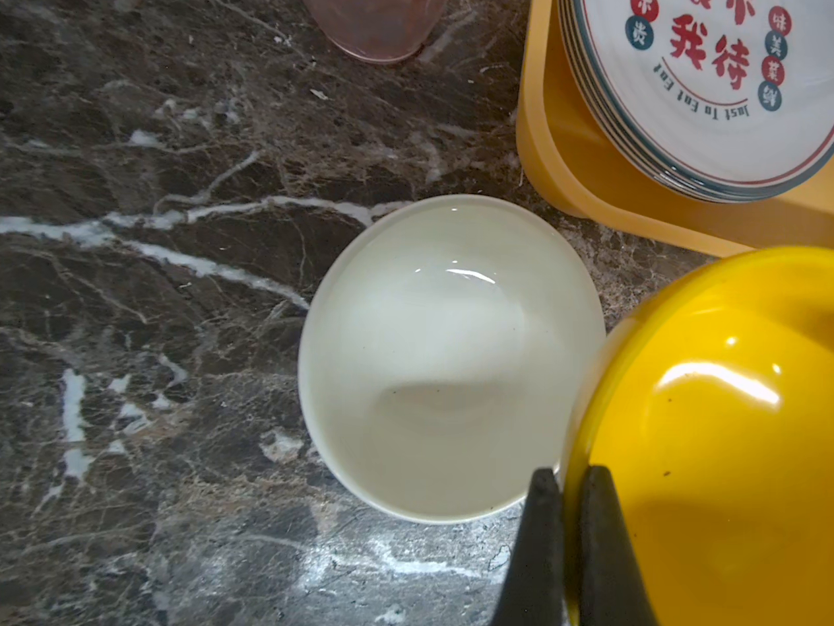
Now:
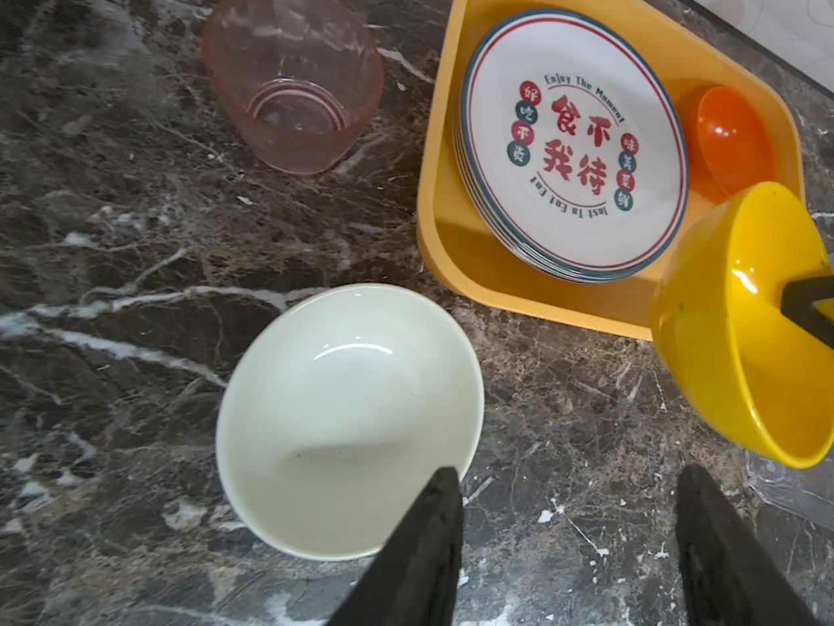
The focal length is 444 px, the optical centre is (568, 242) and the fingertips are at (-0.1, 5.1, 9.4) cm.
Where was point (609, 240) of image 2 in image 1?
[750, 148]
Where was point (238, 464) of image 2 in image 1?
[324, 404]
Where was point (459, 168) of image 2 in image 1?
[567, 49]
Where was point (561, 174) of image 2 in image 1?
[691, 61]
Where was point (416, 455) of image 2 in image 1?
[521, 401]
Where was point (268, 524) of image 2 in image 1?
[359, 475]
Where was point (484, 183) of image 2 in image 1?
[600, 70]
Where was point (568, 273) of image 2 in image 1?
[698, 188]
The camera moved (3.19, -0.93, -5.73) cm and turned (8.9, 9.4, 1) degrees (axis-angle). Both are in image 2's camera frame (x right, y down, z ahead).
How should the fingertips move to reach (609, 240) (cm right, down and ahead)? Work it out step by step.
Match in image 1: (750, 148)
Lens distortion: small
Corrected for the turn = (750, 148) rotated by (-8.9, -9.4, -1) degrees = (666, 219)
Disparity in x = 666 − 609 = 57 px
Pixels from centre = 666 − 568 = 98 px
Depth = (focal length × move right − pixels from centre × move ahead) ÷ disparity = (444 × 3.19 − 98 × (-5.73)) ÷ 57 = (1416.36 − (-561.54)) ÷ 57 = 1977.9 ÷ 57 = 34.7 cm
Right of the camera = (x − centre x) × depth ÷ focal length = (609 − 568) × 34.7 ÷ 444 = 3.2 cm
Down from the camera = (y − centre y) × depth ÷ focal length = (240 − 242) × 34.7 ÷ 444 = -0.2 cm
Offset = (right, down, depth) − fingertips = (3.2, -0.2, 34.7) − (-0.1, 5.1, 9.4) = (3.3, -5.3, 25.3) cm
If I closed now, would that point be between the fingertips? no
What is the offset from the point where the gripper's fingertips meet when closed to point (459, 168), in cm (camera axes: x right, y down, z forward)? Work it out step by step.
Match in image 1: (567, 49)
Lens distortion: small, but non-square pixels can throw off triangulation
Estimated depth ≈ 29.6 cm
Right of the camera ≈ -7.2 cm
Down from the camera ≈ -4.6 cm
Offset = (right, down, depth) − fingertips = (-7.2, -4.6, 29.6) − (-0.1, 5.1, 9.4) = (-7.1, -9.7, 20.2) cm
If I closed now, would that point be between the fingertips? no
